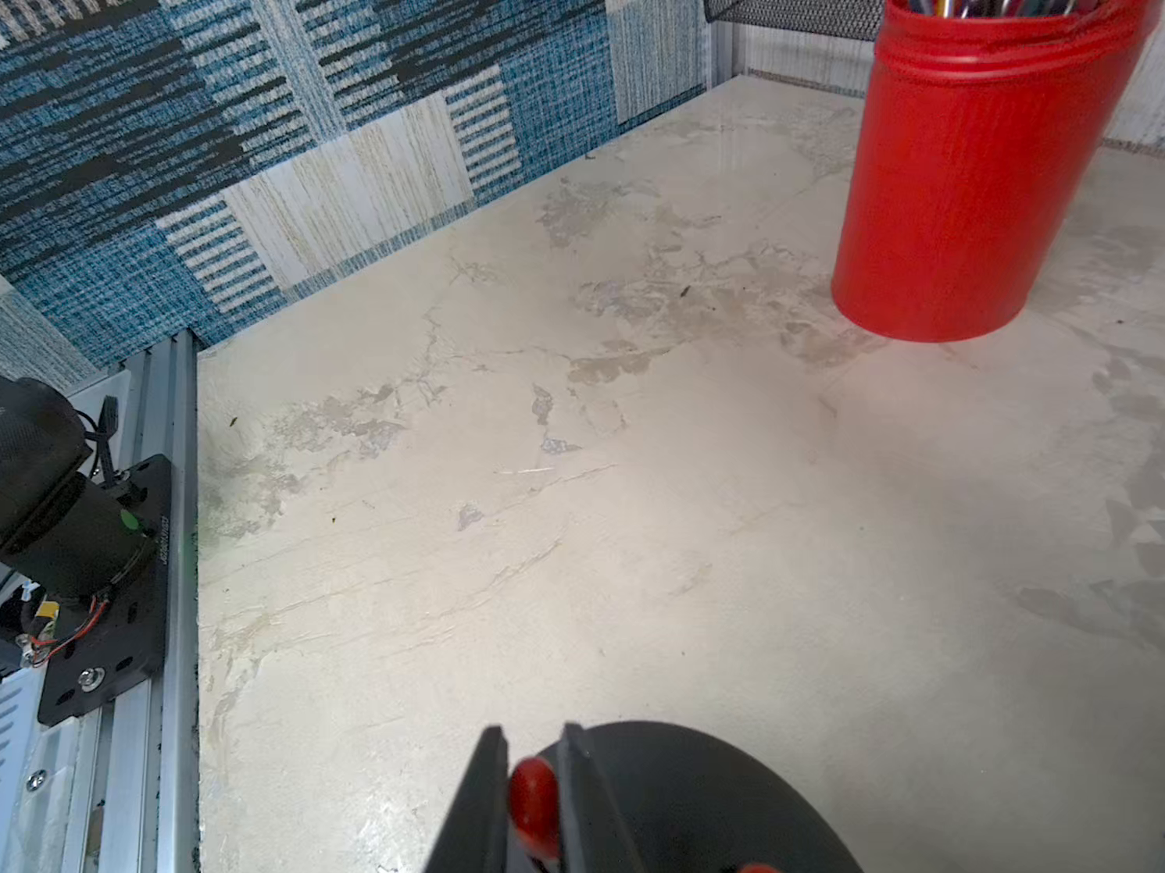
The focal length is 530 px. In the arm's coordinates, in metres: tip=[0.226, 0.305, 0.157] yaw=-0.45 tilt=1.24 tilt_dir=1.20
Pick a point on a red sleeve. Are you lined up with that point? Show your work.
Red sleeve: pixel (534, 799)
Spot straight below the gripper: (538, 764)
Error right in the picture ≈ 0.001 m
Error up in the picture ≈ -0.007 m
Picture right, in the arm's axes = (cos(yaw), sin(yaw)) = (cos(-0.45), sin(-0.45)) = (0.900, -0.435)
Picture up, in the arm's axes = (-sin(yaw), cos(yaw)) = (0.435, 0.900)
Move = error right × picture right + error up × picture up = 0.001 × (0.900, -0.435) + (-0.007) × (0.435, 0.900) = (-0.002, -0.007) m
Target = tip + move = (0.226, 0.305) + (-0.002, -0.007) = (0.224, 0.298) m
Distance to move = √((-0.002)² + (-0.007)²) = 0.007 m
Lined up (within 0.02 m)? 0.007 < 0.02, so yes
